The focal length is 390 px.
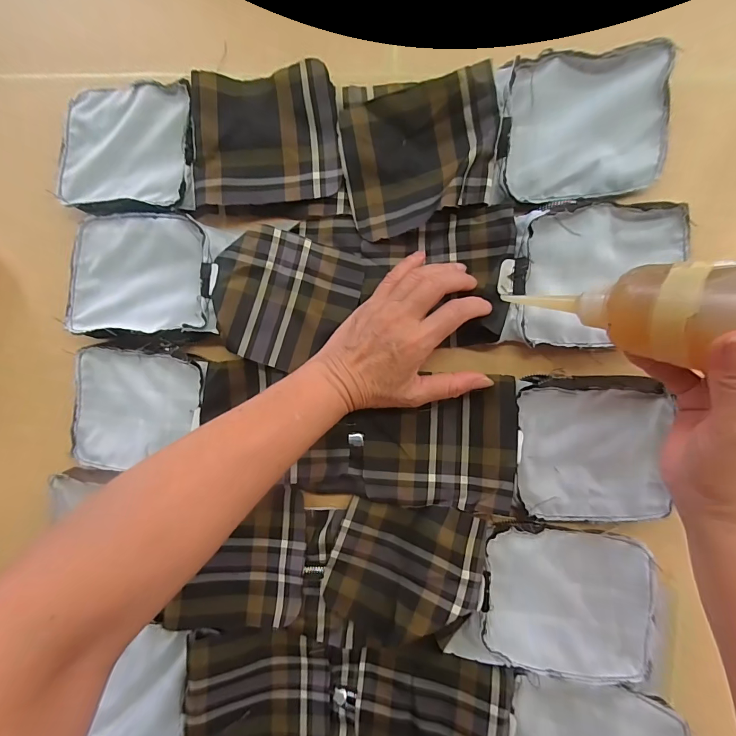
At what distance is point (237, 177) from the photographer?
34.5cm

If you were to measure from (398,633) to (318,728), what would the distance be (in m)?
0.132

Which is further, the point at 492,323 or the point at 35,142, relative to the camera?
the point at 35,142

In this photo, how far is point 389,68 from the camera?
344 mm

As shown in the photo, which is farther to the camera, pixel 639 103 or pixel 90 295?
pixel 90 295

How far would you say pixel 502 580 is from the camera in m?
0.325

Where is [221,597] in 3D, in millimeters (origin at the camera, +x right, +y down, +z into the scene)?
(-127, 199, 341)

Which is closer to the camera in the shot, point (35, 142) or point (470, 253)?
point (470, 253)

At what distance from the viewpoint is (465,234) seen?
1.100 ft

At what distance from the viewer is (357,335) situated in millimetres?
320

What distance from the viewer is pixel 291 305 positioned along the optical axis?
13.87 inches

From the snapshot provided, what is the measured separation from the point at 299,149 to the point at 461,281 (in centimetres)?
18.6

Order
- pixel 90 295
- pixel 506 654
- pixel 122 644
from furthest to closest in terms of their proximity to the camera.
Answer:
pixel 90 295, pixel 506 654, pixel 122 644

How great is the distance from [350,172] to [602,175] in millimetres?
208

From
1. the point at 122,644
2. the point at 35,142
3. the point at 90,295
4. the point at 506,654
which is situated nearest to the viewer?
the point at 122,644

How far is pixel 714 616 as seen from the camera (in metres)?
0.247

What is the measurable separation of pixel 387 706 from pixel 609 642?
7.45 inches

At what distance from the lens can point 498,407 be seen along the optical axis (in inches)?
12.79

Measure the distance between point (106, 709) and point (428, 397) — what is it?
39.3cm

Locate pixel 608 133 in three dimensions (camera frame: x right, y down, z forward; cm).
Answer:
(19.4, -18.9, 31.7)

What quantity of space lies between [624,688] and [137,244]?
54.6cm

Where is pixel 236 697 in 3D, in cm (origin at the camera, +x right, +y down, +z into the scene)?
(-11.5, 28.7, 34.2)

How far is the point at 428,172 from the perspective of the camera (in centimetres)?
33.2
